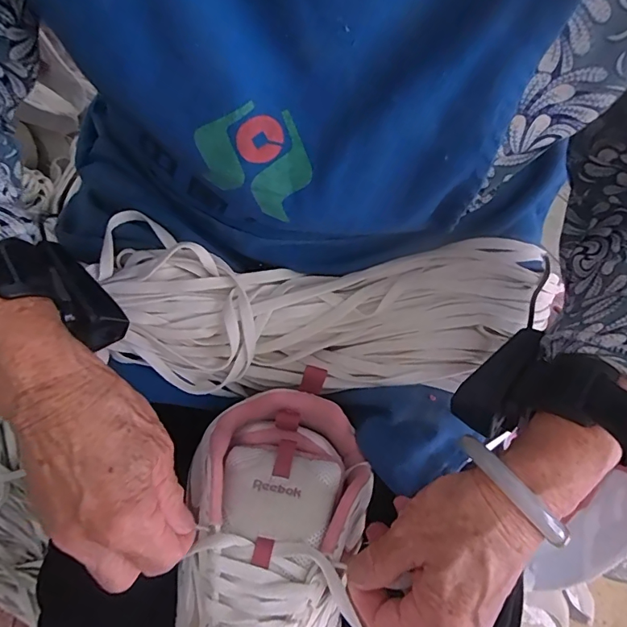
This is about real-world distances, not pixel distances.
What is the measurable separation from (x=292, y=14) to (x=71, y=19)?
0.359 ft

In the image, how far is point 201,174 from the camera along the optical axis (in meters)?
0.27

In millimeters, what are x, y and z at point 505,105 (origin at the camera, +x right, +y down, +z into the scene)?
(86, -93, 203)

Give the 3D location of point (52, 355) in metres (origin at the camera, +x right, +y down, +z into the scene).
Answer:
(-0.121, 0.019, 0.210)

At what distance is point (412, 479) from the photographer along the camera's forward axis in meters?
0.31

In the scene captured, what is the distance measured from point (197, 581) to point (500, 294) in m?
0.28

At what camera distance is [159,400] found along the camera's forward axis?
1.091 ft

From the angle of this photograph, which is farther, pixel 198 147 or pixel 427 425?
pixel 427 425

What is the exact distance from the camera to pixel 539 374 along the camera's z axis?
0.825 ft

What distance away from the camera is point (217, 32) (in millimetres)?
201

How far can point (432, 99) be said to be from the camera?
209mm

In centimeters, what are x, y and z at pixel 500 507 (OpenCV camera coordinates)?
(8.8, 9.1, 21.2)

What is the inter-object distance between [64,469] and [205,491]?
9.2 centimetres

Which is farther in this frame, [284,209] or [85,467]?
[284,209]

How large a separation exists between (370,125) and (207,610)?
285 mm

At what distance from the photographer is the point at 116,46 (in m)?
0.21

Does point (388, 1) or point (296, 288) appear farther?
point (296, 288)

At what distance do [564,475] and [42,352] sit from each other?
0.25m

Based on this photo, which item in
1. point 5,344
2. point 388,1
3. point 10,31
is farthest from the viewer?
point 10,31

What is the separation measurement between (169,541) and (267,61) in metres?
0.24

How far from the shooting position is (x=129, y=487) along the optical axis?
213 millimetres

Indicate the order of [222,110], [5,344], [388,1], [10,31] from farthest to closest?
1. [10,31]
2. [222,110]
3. [5,344]
4. [388,1]

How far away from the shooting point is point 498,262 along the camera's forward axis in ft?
1.13
